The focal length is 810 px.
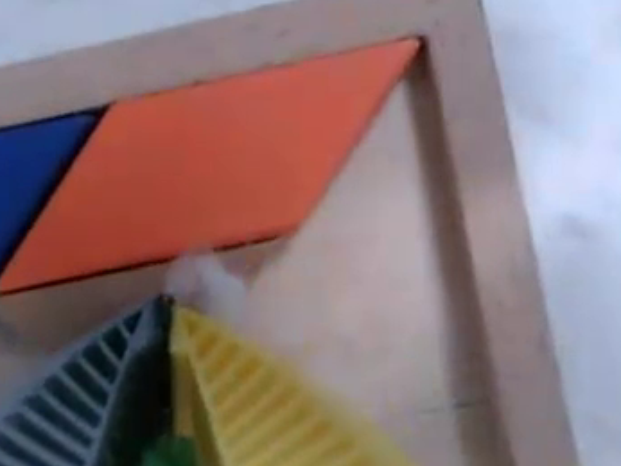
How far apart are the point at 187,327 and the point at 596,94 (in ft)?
0.24

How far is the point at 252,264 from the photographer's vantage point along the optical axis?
0.408ft

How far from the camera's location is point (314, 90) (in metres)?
0.12

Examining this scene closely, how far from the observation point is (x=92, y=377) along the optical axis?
0.343 ft

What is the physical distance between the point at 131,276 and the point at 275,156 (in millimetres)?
29

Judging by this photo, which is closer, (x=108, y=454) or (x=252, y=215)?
(x=108, y=454)

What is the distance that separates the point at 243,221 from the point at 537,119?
0.05 metres

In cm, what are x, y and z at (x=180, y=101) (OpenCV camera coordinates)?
(-2.0, -2.0, 12.2)

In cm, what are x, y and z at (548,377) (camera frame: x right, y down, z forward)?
(3.6, 2.2, 13.0)

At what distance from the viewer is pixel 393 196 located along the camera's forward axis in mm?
132

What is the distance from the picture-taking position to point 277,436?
0.316 ft

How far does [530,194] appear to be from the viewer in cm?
13.5

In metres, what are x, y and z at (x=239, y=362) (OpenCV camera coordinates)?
(-0.009, 0.017, 0.109)

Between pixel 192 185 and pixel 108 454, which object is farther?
pixel 192 185

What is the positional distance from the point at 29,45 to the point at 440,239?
74 mm

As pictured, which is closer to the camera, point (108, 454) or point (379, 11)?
point (108, 454)

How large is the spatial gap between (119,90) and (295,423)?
0.06 meters

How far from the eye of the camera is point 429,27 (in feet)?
0.41

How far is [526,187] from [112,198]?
0.07 metres

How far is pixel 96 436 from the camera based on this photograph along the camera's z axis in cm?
9.4

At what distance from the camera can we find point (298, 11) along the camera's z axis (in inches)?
4.86
